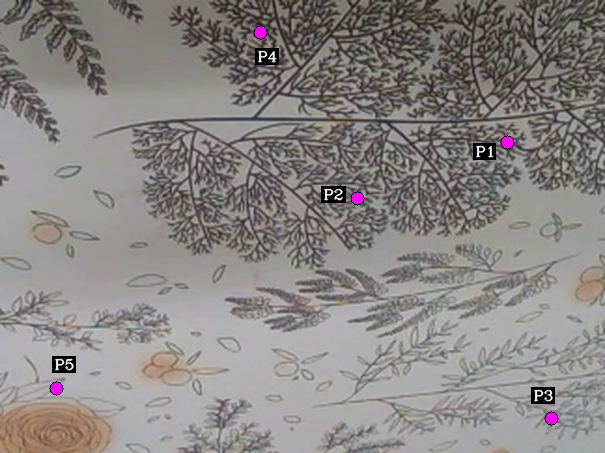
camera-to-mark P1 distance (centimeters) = 20.1
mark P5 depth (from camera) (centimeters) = 23.9
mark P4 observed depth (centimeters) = 17.0
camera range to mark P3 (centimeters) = 29.5
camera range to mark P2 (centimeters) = 20.6
